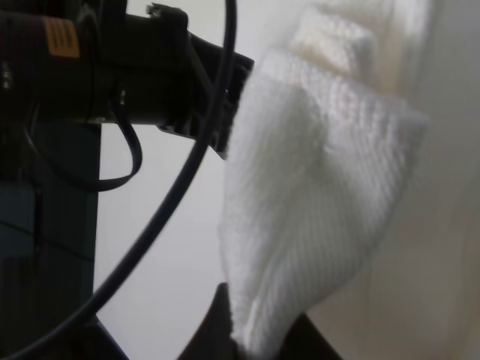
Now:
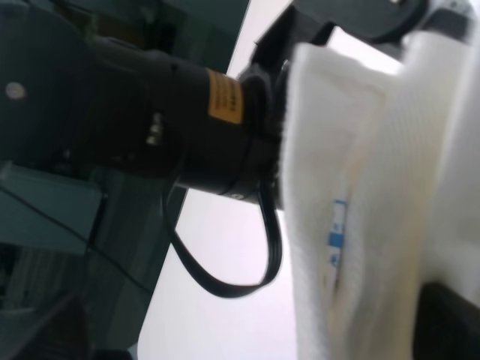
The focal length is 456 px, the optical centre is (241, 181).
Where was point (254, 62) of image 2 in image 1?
[84, 2]
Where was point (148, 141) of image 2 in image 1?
[4, 86]
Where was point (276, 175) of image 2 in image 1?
[122, 94]
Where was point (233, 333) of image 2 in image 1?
[167, 259]
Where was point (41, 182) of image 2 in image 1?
out of view
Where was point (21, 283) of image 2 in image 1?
out of view
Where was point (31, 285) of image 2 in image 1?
out of view
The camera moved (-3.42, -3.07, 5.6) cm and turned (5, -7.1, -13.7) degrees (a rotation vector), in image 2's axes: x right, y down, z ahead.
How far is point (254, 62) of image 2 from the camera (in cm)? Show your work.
In image 1: (84, 2)
Lens distortion: small
Corrected for the turn = (84, 2) rotated by (-5, 7.1, 13.7) degrees = (187, 27)
Disparity in x = 187 − 254 = -67 px
Pixels from centre = 187 − 241 = -54 px
Depth = (focal length × move right − pixels from centre × move ahead) / disparity = (456 × (-3.42) − (-54) × 5.6) / (-67) = (-1559.52 − (-302.4)) / (-67) = -1257.12 / (-67) = 18.8 cm
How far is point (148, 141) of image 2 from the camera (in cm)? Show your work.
In image 1: (4, 86)
Lens distortion: small
Corrected for the turn = (4, 86) rotated by (-5, 7.1, 13.7) degrees = (97, 87)
Disparity in y = 87 − 141 = -54 px
Pixels from centre = 87 − 181 = -94 px
Depth = (focal length × move down − pixels from centre × move ahead) / disparity = (456 × (-3.07) − (-94) × 5.6) / (-54) = (-1399.92 − (-526.4)) / (-54) = -873.52 / (-54) = 16.2 cm
